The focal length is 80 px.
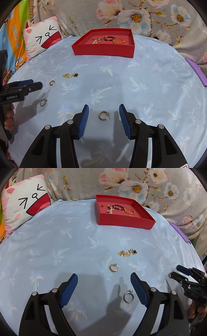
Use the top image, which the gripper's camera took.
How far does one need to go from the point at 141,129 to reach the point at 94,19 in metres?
0.635

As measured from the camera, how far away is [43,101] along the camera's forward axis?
15.8 cm

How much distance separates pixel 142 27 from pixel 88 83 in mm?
508

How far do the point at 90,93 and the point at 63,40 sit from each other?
55.7 cm

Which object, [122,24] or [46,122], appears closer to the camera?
[46,122]

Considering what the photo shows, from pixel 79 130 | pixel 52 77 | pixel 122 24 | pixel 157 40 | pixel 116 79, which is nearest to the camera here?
pixel 79 130

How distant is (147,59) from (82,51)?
9.87 inches

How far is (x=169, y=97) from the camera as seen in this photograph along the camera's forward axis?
14.6cm

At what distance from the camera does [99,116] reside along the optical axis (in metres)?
0.134

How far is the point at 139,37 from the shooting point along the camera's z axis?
1.248ft

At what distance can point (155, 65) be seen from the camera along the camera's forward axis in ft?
0.769

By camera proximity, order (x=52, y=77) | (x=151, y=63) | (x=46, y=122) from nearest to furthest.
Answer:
(x=46, y=122) → (x=52, y=77) → (x=151, y=63)

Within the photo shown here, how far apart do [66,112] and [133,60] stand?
0.255 metres

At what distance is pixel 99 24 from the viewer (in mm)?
441

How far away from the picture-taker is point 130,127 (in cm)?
7.1

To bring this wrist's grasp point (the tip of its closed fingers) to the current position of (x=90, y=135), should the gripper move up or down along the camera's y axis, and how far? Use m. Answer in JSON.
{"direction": "down", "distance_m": 0.043}

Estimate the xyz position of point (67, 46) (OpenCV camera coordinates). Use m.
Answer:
(-0.231, -0.255, 0.416)

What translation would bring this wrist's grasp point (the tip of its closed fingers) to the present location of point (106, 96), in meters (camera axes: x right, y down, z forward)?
(0.004, -0.018, 0.035)

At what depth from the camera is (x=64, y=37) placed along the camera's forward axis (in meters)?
0.533

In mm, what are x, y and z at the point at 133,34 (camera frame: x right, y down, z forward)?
(202, -364, 441)

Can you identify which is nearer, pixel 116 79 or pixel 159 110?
pixel 159 110

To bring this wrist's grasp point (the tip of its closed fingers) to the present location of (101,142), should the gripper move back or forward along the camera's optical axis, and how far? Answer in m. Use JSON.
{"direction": "back", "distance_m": 0.025}

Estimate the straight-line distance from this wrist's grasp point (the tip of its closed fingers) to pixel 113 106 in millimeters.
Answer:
24

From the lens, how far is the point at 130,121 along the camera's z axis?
0.079 meters

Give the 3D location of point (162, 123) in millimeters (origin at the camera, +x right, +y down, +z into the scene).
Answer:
(111, 69, 111)

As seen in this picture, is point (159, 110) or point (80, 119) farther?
point (159, 110)

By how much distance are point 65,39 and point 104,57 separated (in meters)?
0.455
